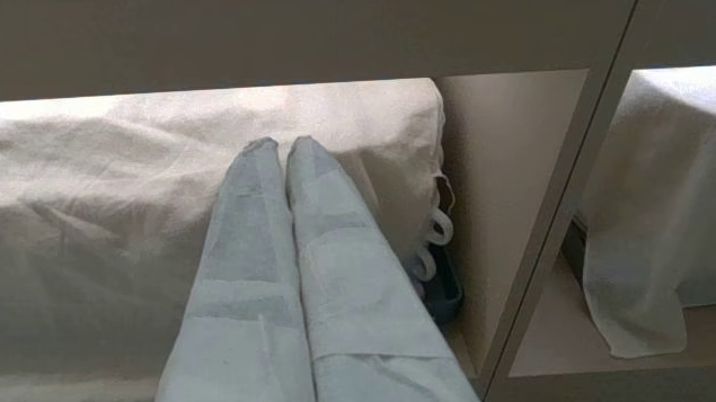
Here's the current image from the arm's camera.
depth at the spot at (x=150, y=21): 44.2cm.
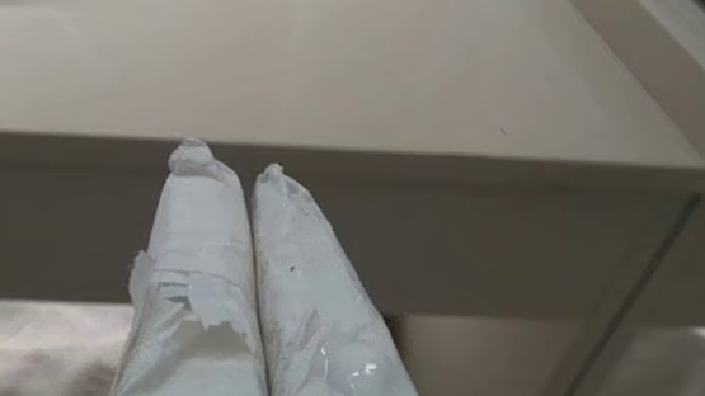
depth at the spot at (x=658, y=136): 39.5cm.
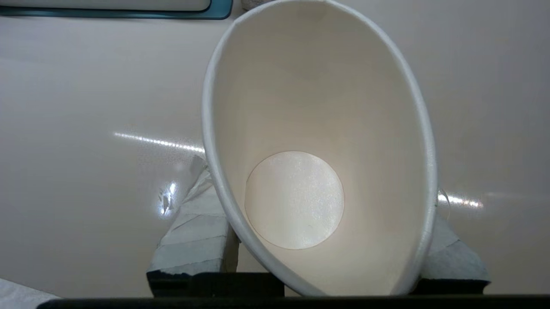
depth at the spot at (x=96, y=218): 26.0cm.
